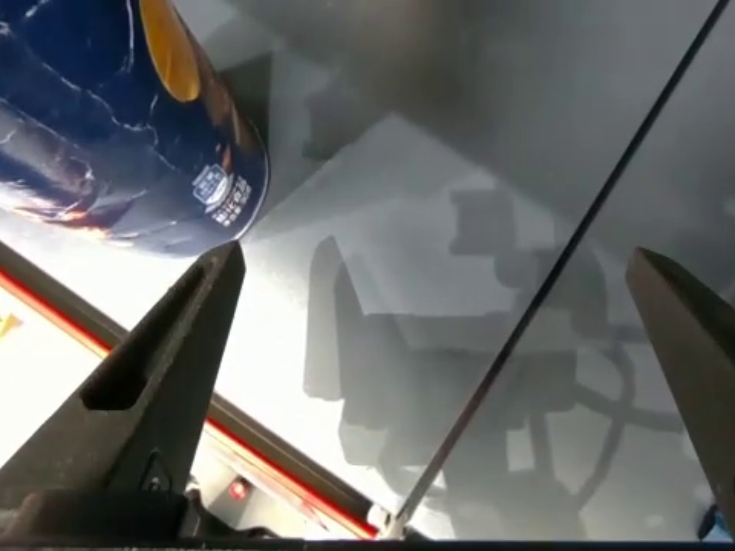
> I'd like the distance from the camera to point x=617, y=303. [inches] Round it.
7 inches.
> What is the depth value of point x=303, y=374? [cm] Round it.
18 centimeters.
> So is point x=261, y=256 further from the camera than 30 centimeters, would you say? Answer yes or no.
No.
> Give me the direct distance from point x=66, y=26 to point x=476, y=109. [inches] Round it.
6 inches.
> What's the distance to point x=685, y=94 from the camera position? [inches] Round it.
7 inches.
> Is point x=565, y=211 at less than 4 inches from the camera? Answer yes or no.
No.
